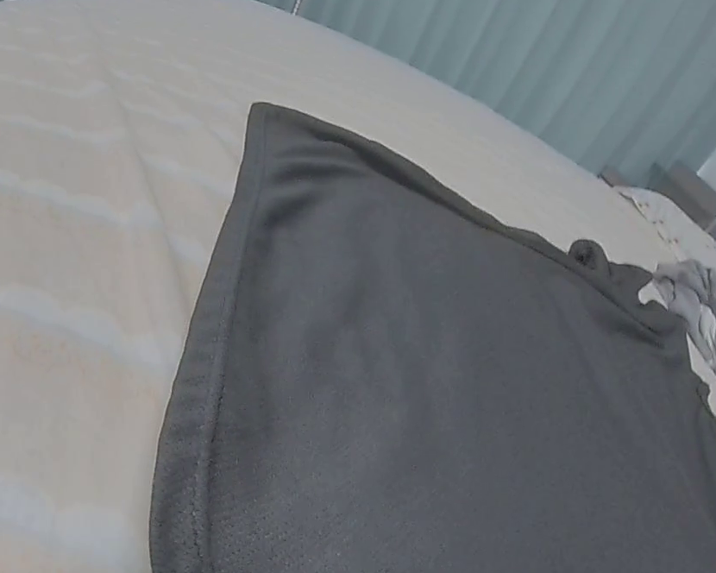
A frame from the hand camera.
How far is pixel [511, 53] from me, looking through this camera?
161.4 centimetres
What's the camera depth reading for pixel [259, 91]?
46.6 centimetres
Need depth of pixel [497, 22] from the camera.
155.1 centimetres
From the camera's point of view, is pixel [369, 225] more than 59 centimetres away?
No
Judging by depth only, is pixel [363, 536] nearer to the viewer than pixel [466, 7]?
Yes
What's the depth to pixel [101, 335]?
15.3 centimetres
How distant is pixel [466, 7] from pixel [259, 91]?
138.9 centimetres
